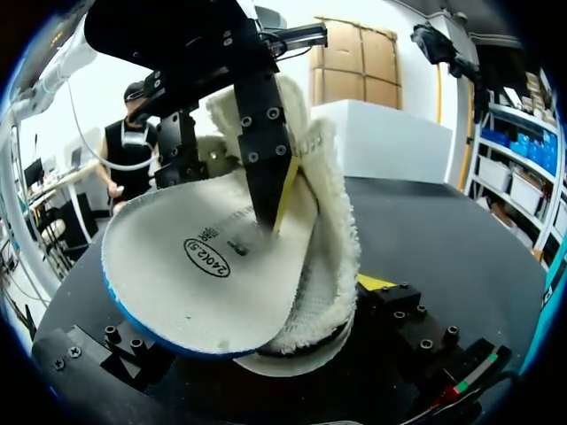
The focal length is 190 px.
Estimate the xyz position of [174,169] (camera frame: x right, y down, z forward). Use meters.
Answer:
(-0.056, -0.021, 0.085)

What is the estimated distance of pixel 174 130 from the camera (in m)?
0.08

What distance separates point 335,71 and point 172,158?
151.3 centimetres

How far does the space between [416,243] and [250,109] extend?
18.6 centimetres

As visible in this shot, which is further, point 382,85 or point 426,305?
point 382,85

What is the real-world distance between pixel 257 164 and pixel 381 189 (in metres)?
0.27

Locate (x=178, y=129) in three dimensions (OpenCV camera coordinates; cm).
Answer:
(-5.6, -4.3, 8.2)

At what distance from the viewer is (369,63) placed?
1.05 metres

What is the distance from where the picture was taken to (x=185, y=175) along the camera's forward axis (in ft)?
0.29

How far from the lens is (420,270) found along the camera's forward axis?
120 millimetres

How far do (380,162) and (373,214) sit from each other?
17.0 centimetres

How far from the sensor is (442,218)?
7.72 inches

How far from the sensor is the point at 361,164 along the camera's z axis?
12.67 inches

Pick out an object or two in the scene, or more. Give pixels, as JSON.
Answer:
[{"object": "insole", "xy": [205, 266]}]

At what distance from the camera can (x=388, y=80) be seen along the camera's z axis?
1.11 m

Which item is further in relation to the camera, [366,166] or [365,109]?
[366,166]

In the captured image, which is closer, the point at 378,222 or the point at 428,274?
the point at 428,274

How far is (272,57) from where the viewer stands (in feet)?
0.22
